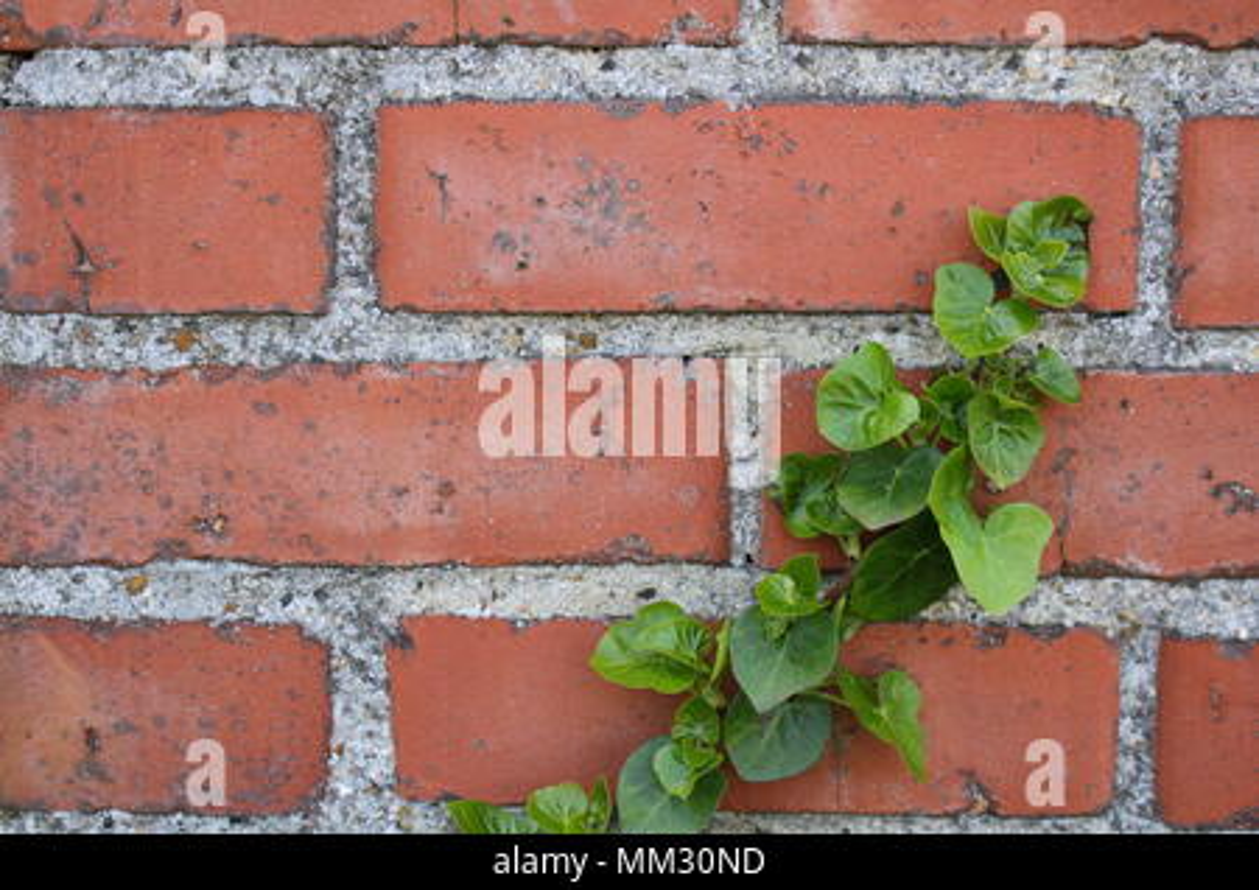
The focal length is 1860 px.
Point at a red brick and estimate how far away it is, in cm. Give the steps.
Location: (726, 200)
Edge pixels: (379, 216), (1134, 188)
Apparent span = sqrt((1134 - 379)**2 + (216 - 188)**2) = 756 px
Actual span ~ 22.5 cm
Depth = focal length * actual span / apparent span = 1860 * 22.5 / 756 = 55.4 cm
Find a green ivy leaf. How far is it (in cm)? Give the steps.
Location: (989, 541)
Edge pixels: (941, 465), (1025, 597)
Apparent span = sqrt((1025 - 941)**2 + (597 - 465)**2) = 156 px
Actual span ~ 4.5 cm
Depth = focal length * actual span / apparent span = 1860 * 4.5 / 156 = 53.7 cm
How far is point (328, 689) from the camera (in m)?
0.576
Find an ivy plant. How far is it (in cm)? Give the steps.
Location: (882, 538)
Edge pixels: (625, 829), (1089, 214)
Apparent span = sqrt((1089 - 625)**2 + (829 - 214)**2) = 770 px
Actual span ~ 22.8 cm
Depth = focal length * actual span / apparent span = 1860 * 22.8 / 770 = 55.1 cm
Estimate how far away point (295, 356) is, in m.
0.563
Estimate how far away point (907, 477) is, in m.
0.546
